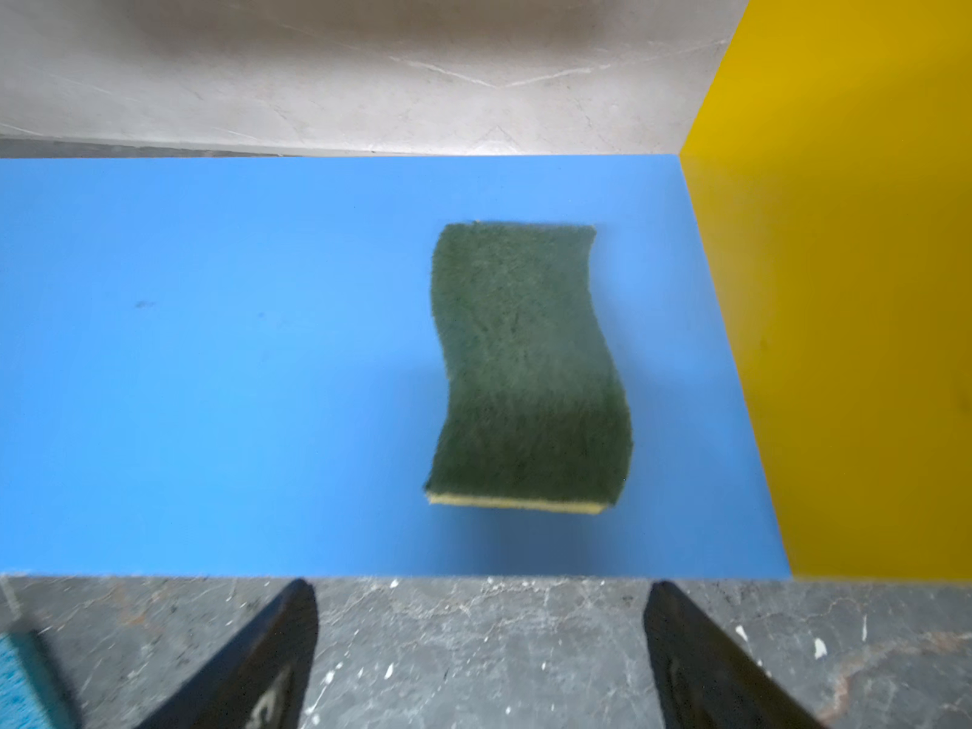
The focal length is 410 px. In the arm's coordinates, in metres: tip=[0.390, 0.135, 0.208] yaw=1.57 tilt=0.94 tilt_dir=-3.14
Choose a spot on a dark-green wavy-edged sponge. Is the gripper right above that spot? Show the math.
Dark-green wavy-edged sponge: pixel (536, 434)
Where the gripper would land: (490, 595)
Gap right in the image ≈ 0.015 m
Gap up in the image ≈ 0.047 m
Image right, in the arm's axes = (cos(yaw), sin(yaw)) = (cos(1.57), sin(1.57)) = (0.001, 1.000)
Image up, in the arm's axes = (-sin(yaw), cos(yaw)) = (-1.000, 0.001)
Move = gap right × image right + gap up × image up = 0.015 × (0.001, 1.000) + 0.047 × (-1.000, 0.001) = (-0.047, 0.015) m
Goal = tip + move = (0.390, 0.135) + (-0.047, 0.015) = (0.343, 0.150) m
Length of the move = √((-0.047)² + 0.015²) = 0.049 m
Lined up (within 0.02 m)? 0.049 ≥ 0.02, so no
